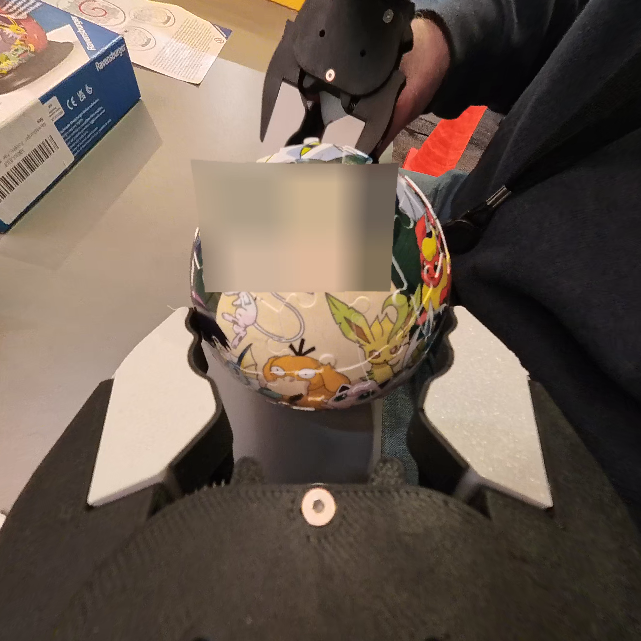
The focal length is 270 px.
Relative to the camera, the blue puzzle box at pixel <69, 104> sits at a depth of 20.4 cm.
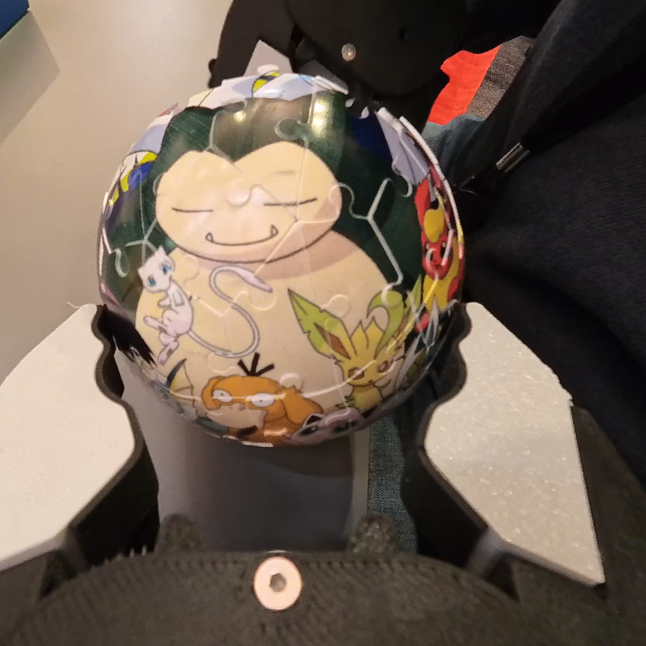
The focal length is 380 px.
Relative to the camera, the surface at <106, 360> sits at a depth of 8.9 cm.
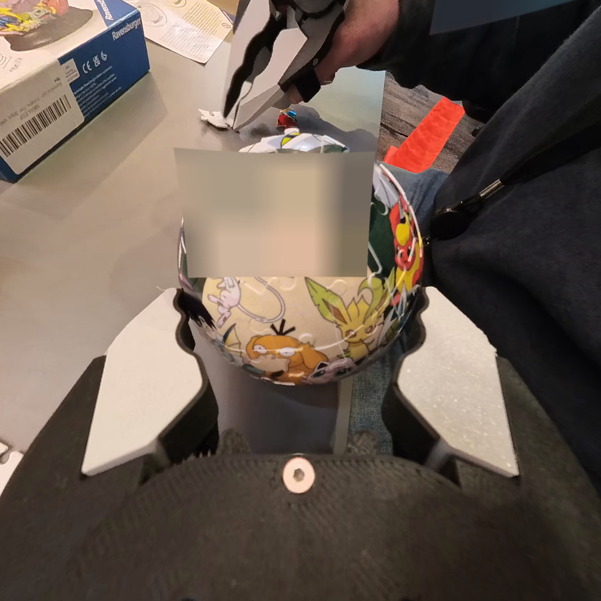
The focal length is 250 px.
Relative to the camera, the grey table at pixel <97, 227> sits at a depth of 19.1 cm.
